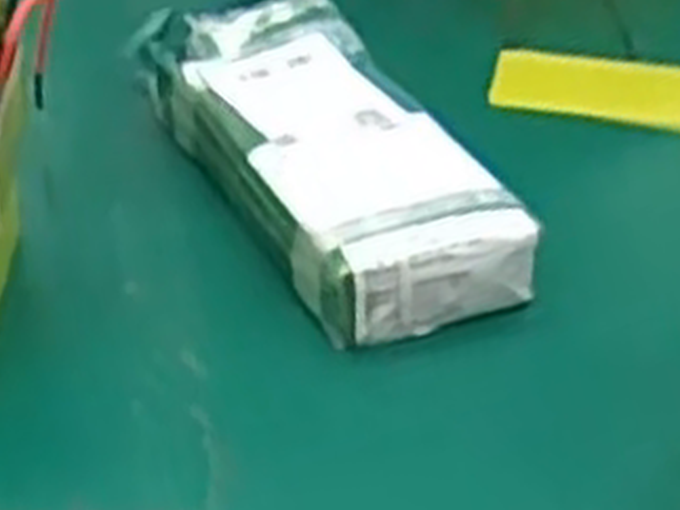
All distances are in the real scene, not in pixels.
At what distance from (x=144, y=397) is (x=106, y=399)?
1.6cm

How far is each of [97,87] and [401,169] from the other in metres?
0.26

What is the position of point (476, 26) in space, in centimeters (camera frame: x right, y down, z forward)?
(8.6, -14.3, 100.0)

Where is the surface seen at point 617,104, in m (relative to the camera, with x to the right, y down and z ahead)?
(0.156, -0.084, 0.892)

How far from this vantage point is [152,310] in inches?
28.44

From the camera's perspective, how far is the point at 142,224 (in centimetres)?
78.6

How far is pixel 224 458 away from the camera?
629 millimetres

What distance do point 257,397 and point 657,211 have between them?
0.885 ft

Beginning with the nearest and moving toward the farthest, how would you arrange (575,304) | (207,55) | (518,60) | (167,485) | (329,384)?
(167,485), (329,384), (575,304), (207,55), (518,60)

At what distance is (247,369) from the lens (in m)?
0.68

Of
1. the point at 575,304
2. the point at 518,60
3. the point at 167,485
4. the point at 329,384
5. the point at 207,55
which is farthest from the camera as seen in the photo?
the point at 518,60

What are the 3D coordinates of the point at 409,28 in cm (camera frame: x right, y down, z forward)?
(4.4, -14.2, 99.9)

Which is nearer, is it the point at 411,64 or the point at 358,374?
the point at 358,374

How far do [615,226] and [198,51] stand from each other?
0.24 meters

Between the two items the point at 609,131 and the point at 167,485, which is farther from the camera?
the point at 609,131

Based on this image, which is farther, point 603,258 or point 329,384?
point 603,258

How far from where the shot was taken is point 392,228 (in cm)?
70.1

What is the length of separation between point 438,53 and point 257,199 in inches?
9.69

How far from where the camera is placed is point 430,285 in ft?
2.29

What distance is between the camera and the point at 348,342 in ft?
2.28

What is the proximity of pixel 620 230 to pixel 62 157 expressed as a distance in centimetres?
30.0

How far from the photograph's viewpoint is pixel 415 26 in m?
1.00

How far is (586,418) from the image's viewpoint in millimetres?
671
